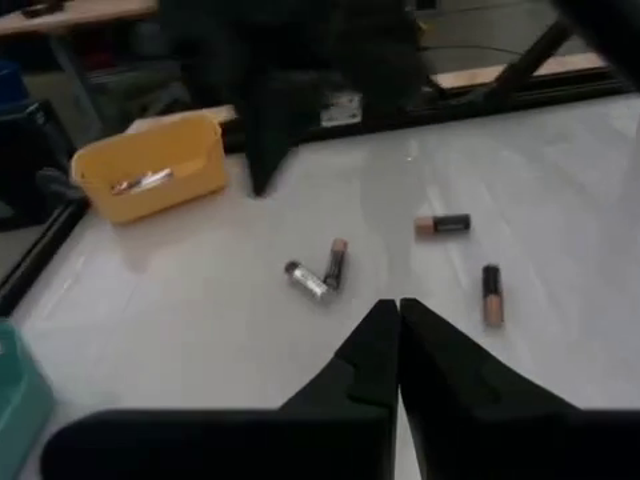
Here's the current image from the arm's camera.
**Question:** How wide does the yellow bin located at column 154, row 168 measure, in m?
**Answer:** It measures about 0.146 m.

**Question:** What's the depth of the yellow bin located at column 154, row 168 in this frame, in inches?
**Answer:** About 20.6 in from the camera.

